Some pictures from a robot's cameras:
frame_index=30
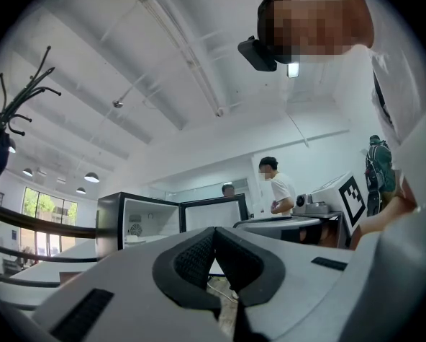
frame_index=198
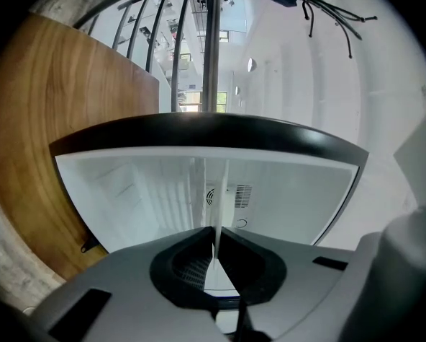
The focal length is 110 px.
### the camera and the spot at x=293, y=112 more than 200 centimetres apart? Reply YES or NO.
YES

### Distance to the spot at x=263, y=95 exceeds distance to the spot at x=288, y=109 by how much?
By about 103 centimetres.

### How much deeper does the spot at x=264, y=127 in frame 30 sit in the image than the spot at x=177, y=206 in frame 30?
174 centimetres behind.

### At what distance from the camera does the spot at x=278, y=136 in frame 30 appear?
That's 234 centimetres.

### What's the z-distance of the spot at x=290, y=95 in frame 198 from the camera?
Roughly 312 centimetres from the viewpoint.

